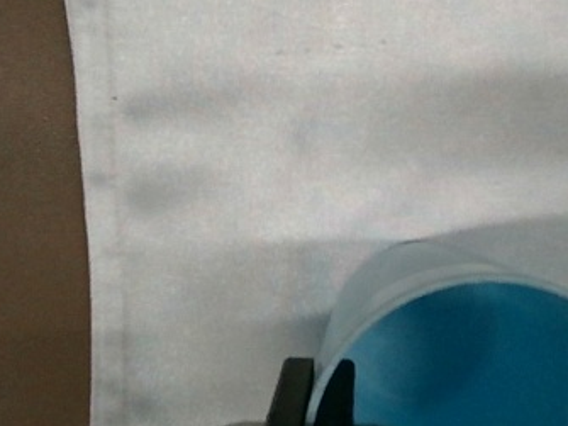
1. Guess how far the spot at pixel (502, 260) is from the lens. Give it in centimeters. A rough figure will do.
Around 20 cm.
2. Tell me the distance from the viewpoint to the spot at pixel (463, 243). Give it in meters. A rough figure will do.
Roughly 0.20 m from the viewpoint.
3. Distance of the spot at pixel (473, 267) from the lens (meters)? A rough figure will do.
Close to 0.18 m.
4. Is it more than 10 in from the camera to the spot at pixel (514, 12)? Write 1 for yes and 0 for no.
0
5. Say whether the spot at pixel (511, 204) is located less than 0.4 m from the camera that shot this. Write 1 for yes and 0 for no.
1
